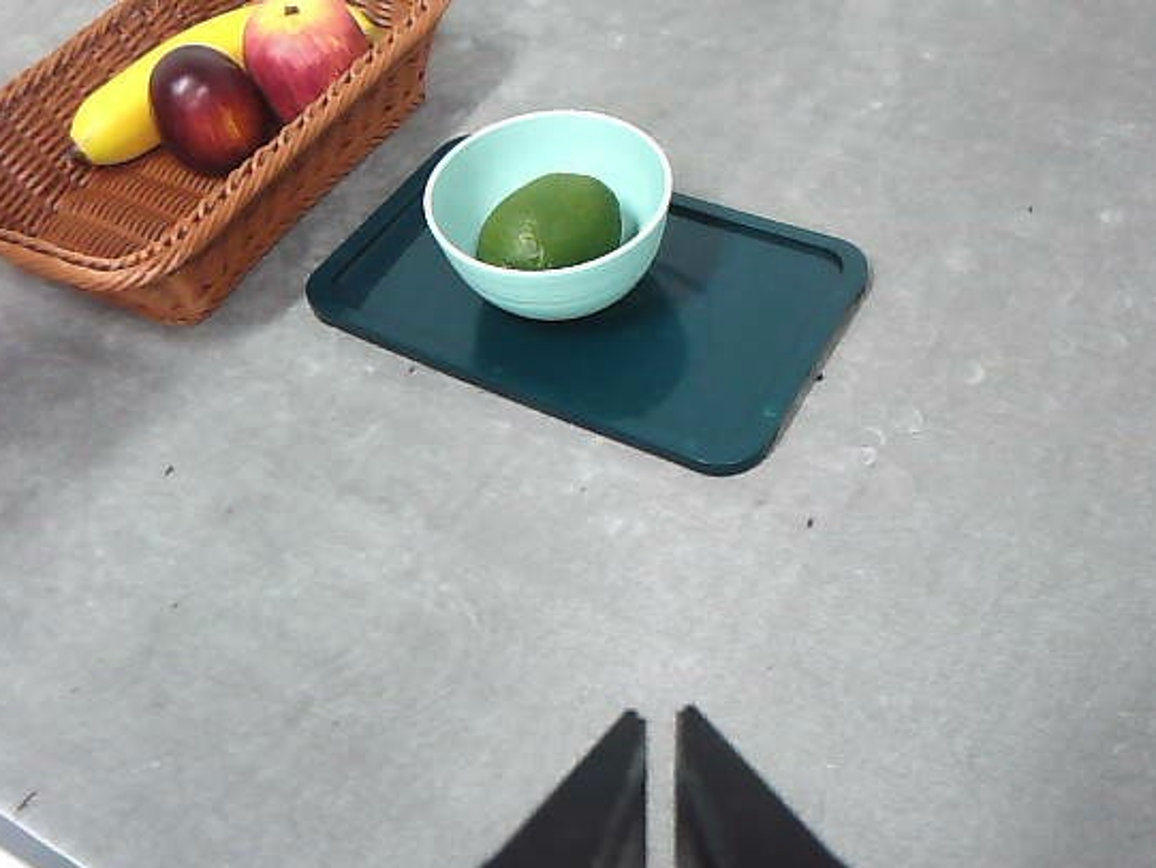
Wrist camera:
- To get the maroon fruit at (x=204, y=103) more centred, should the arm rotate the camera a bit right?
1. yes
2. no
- 2
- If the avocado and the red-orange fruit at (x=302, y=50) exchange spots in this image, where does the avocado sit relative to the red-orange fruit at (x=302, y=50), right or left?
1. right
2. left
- 2
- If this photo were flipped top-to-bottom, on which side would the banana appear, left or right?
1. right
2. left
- 2
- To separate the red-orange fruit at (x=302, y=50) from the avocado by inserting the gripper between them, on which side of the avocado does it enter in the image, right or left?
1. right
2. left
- 2
